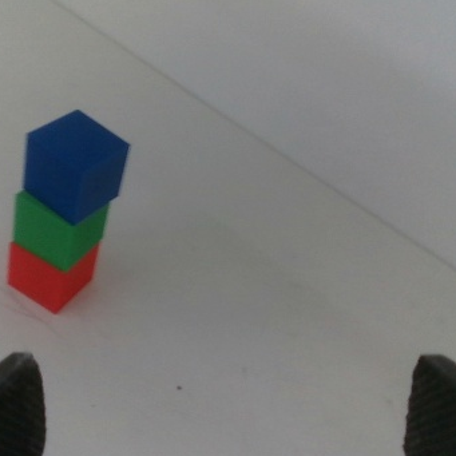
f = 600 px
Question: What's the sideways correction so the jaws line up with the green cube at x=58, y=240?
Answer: 108 millimetres left

